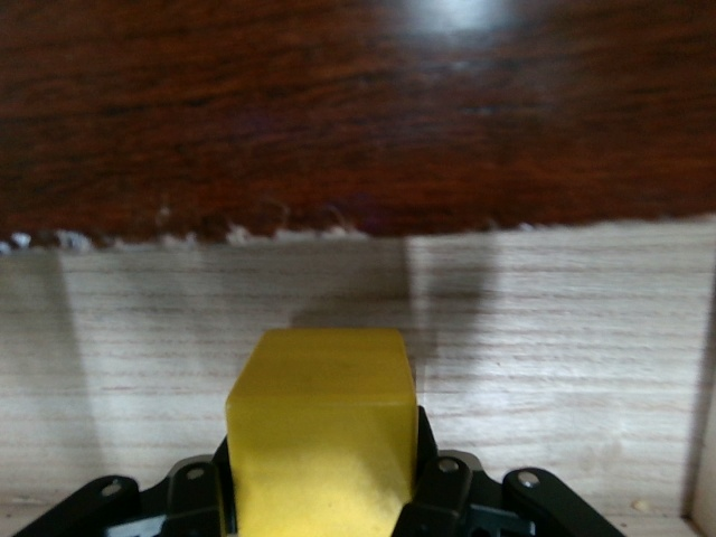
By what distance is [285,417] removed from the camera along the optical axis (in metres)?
0.111

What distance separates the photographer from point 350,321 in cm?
16.2

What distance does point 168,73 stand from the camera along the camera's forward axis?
61 mm

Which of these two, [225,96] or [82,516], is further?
[82,516]

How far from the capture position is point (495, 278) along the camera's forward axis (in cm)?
15.4

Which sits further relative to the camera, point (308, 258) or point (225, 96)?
point (308, 258)

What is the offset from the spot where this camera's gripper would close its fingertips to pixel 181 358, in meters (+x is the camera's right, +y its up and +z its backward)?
(-0.060, 0.025, -0.006)

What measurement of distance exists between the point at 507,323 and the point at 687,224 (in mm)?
68

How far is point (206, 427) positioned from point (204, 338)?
0.129 feet

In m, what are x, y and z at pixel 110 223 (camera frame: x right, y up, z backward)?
(-0.039, 0.007, -0.066)

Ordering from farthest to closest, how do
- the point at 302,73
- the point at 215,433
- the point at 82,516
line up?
the point at 215,433, the point at 82,516, the point at 302,73

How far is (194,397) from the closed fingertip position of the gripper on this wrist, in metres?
0.058

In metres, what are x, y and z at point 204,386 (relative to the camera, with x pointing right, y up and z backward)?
(-0.062, -0.046, -0.172)

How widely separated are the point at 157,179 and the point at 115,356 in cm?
13.6

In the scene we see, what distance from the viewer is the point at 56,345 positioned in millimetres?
173

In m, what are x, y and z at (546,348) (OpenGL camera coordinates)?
(0.068, -0.029, -0.159)

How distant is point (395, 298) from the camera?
15.9 centimetres

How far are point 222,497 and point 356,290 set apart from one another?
0.261ft

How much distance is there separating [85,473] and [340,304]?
13.7 centimetres

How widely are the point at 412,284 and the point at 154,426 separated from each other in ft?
0.399

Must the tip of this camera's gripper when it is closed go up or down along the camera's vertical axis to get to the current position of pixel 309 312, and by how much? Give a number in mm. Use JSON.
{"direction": "up", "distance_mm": 44}

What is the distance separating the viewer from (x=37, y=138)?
0.065 m

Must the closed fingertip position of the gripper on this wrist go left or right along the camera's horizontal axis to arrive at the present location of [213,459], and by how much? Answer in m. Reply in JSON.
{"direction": "left", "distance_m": 0.031}

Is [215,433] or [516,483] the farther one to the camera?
[215,433]

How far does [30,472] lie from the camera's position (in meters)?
0.187

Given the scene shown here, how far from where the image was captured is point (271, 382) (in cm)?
11.8

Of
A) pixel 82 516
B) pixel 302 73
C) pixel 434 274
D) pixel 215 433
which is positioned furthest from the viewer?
pixel 215 433
